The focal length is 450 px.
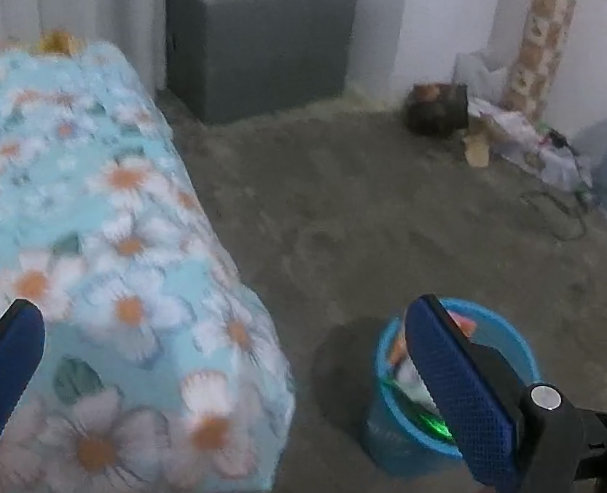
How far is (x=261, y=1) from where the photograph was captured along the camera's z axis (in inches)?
41.95

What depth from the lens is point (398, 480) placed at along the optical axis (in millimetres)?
615

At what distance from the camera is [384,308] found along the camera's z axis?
85.8cm

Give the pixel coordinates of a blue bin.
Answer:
(404, 439)

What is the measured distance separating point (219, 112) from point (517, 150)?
922 mm

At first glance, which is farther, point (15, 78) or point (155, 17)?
point (155, 17)

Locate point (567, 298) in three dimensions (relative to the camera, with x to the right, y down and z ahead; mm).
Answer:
(622, 142, 924)

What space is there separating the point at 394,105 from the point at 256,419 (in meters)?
1.424

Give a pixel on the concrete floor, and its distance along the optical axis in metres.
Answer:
(361, 199), 1.091 metres

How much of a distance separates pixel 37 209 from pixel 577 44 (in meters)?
1.588

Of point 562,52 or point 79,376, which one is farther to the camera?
point 562,52

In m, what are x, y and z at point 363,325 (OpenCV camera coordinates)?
(0.113, 0.146, 0.821)

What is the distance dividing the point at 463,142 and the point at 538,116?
1.117ft

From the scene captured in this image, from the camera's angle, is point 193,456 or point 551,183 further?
point 551,183

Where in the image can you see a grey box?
(258, 44)

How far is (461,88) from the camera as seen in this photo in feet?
4.257

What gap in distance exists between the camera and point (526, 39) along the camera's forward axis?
4.154ft

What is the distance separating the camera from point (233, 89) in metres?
1.203

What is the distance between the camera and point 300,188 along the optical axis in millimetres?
1092

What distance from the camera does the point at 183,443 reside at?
19.5 centimetres
